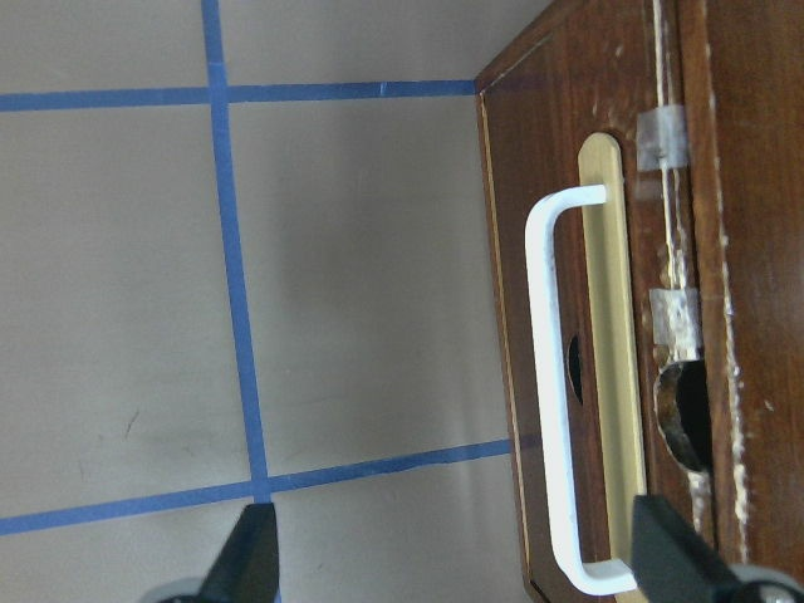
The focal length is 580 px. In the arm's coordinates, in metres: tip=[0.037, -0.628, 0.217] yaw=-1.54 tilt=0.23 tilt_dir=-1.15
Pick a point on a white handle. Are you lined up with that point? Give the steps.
White handle: pixel (609, 577)
Where the gripper would land: (354, 385)
Gap right in the picture ≈ 0.086 m
Gap up in the picture ≈ -0.060 m
Picture right, in the arm's axes = (cos(yaw), sin(yaw)) = (cos(-1.54), sin(-1.54)) = (0.031, -1.000)
Picture up, in the arm's axes = (-sin(yaw), cos(yaw)) = (1.000, 0.031)
Move = gap right × picture right + gap up × picture up = 0.086 × (0.031, -1.000) + (-0.060) × (1.000, 0.031) = (-0.057, -0.088) m
New position = tip + move = (0.037, -0.628) + (-0.057, -0.088) = (-0.020, -0.716) m
Distance to move = √((-0.057)² + (-0.088)²) = 0.105 m
Lined up (within 0.02 m)? 0.105 ≥ 0.02, so no
